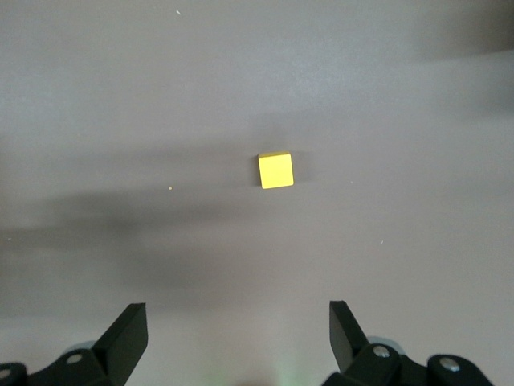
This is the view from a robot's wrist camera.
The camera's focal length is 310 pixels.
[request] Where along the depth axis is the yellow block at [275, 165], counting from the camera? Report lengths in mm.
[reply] 482 millimeters.
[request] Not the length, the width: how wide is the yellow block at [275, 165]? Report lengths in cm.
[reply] 4.9 centimeters.
